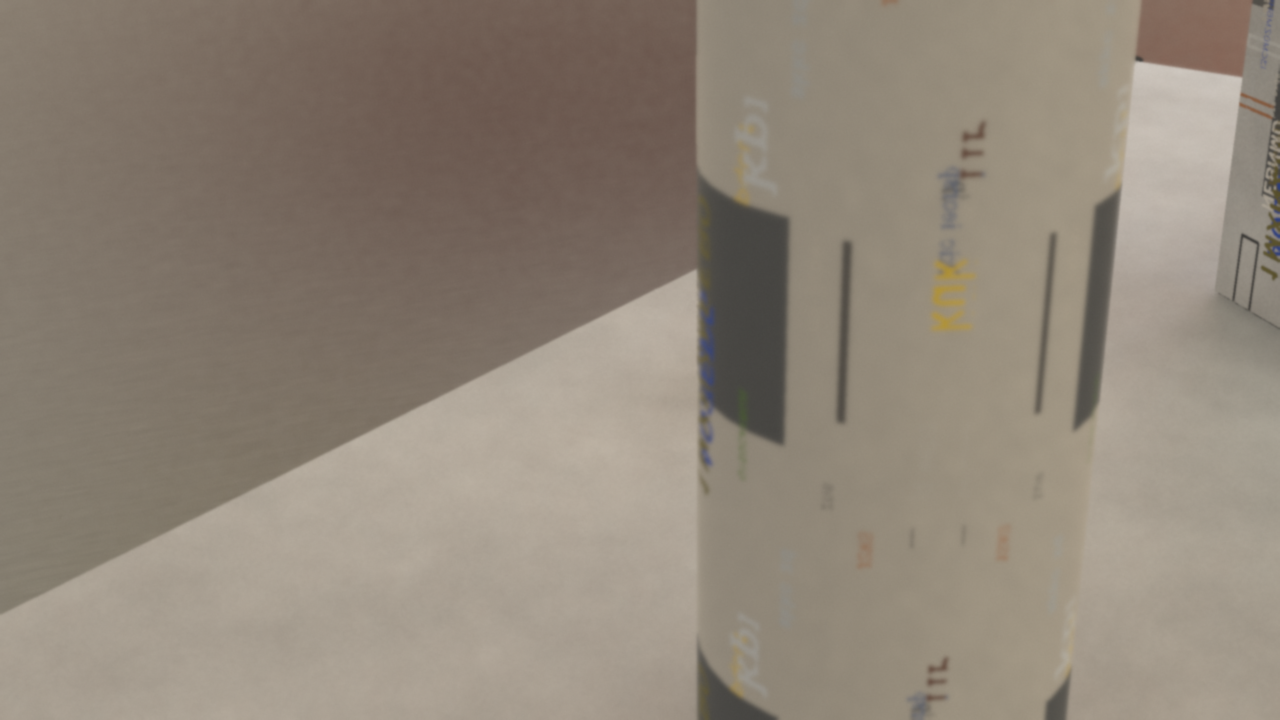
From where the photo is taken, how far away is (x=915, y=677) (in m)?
0.221

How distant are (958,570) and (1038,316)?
0.111ft

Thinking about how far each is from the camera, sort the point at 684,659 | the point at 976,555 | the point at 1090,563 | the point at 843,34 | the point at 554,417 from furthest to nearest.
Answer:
the point at 554,417 → the point at 1090,563 → the point at 684,659 → the point at 976,555 → the point at 843,34

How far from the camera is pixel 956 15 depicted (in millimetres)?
187

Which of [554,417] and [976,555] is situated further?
[554,417]

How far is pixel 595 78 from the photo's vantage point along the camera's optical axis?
2.677 meters

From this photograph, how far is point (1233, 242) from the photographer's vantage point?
43.5 cm

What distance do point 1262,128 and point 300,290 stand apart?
1564 millimetres

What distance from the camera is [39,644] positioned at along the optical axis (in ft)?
1.002

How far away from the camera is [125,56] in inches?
111.90

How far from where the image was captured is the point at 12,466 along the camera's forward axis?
5.002 feet

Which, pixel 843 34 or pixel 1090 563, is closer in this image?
pixel 843 34

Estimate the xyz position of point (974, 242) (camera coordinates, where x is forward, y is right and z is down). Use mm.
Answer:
(198, 38, -13)

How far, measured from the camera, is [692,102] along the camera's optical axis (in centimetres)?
254.8

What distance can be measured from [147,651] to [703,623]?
0.113 meters

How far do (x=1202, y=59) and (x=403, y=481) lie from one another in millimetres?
2596

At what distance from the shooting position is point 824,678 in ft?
0.736

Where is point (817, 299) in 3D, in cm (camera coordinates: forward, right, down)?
(20.4, 2.1, -0.7)

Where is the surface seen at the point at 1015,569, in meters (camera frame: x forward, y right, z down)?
(0.219, 0.047, 0.026)

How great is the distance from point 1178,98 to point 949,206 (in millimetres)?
448

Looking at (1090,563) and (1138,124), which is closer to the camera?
(1090,563)

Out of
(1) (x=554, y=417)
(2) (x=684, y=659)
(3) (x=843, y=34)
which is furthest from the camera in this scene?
(1) (x=554, y=417)

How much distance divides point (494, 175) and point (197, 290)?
0.486 metres
